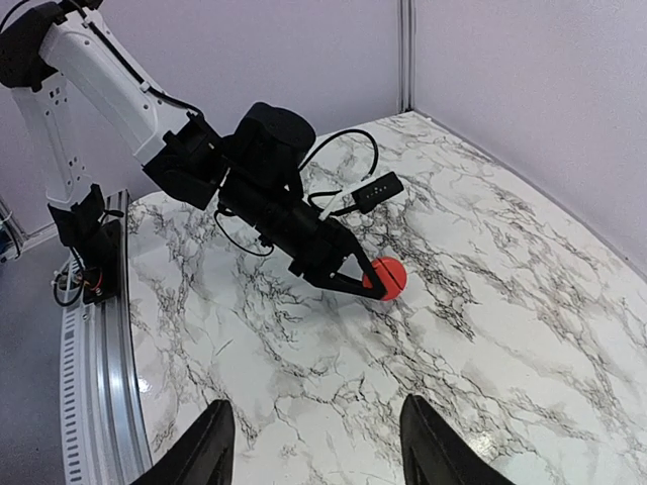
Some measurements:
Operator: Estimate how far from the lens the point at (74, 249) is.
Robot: 47.0 centimeters
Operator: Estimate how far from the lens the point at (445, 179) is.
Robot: 59.4 centimeters
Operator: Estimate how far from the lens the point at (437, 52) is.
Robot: 68.8 centimeters
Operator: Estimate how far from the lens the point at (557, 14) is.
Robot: 38.2 centimeters
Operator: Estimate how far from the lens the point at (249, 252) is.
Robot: 51.0 centimeters
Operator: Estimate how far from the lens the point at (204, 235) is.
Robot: 54.9 centimeters
